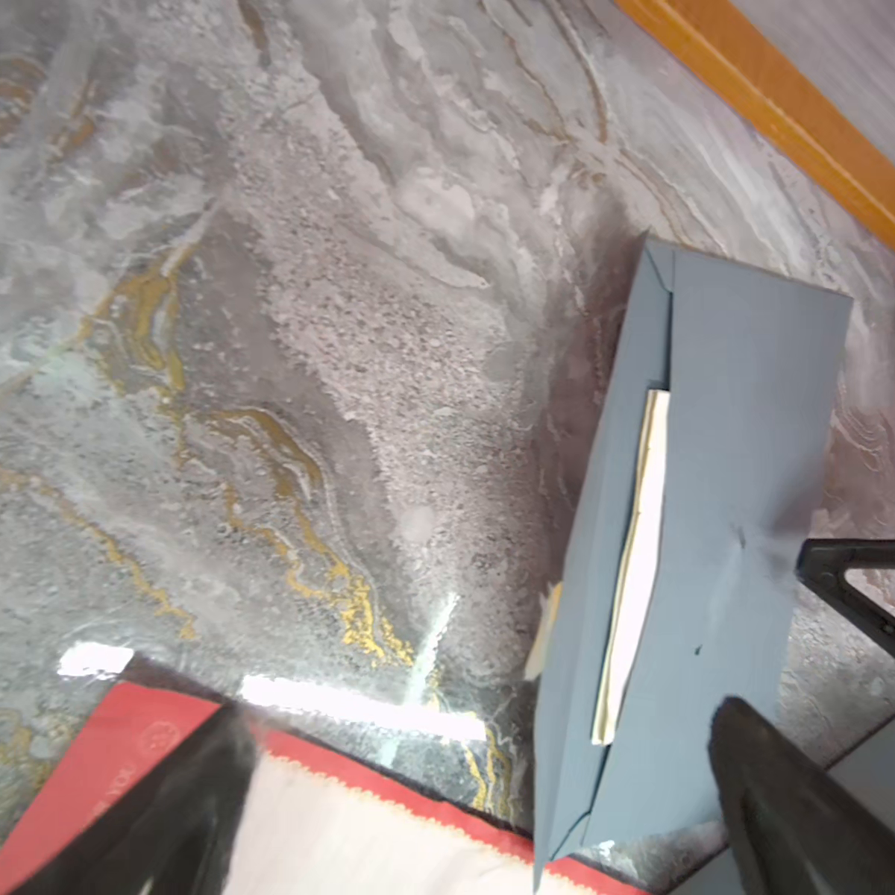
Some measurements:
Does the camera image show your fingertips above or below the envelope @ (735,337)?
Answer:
The fingertips appear below the envelope @ (735,337) in the camera image.
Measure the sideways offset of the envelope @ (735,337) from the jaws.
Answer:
That's 3.8 in to the right.
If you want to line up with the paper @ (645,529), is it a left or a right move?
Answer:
My answer: right.
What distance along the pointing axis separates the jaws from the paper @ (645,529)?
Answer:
The paper @ (645,529) is 3.6 in ahead.
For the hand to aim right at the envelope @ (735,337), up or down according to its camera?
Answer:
Head up to aim at the envelope @ (735,337).
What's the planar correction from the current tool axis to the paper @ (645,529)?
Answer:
Shift 2.4 in to the right and 1.0 in down.
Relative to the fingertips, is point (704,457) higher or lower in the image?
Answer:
In the image, point (704,457) appears higher than the fingertips.
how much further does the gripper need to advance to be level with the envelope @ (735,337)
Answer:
That'd be 4.9 in.
